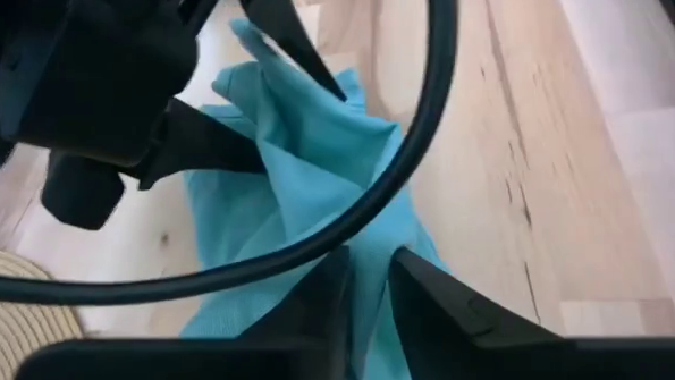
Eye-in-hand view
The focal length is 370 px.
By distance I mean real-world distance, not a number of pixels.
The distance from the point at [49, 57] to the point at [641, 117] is 264 millimeters.
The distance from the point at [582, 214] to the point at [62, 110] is 219 millimeters.
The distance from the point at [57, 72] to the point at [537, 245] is 202 millimeters.
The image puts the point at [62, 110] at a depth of 95 millimeters.
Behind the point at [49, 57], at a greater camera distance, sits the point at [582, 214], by 99 millimeters.
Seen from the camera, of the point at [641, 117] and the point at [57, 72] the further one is the point at [641, 117].
